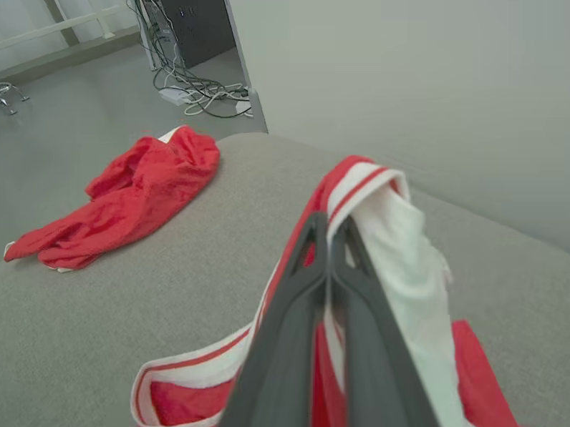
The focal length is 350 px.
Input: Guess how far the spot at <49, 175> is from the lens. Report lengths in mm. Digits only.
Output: 1548
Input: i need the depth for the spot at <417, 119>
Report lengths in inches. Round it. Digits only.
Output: 26
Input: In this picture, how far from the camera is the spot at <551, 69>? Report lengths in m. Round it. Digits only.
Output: 0.43
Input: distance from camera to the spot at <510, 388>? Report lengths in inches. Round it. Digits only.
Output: 9
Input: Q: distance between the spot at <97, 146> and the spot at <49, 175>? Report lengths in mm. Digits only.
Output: 214
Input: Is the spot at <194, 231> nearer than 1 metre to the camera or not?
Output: yep
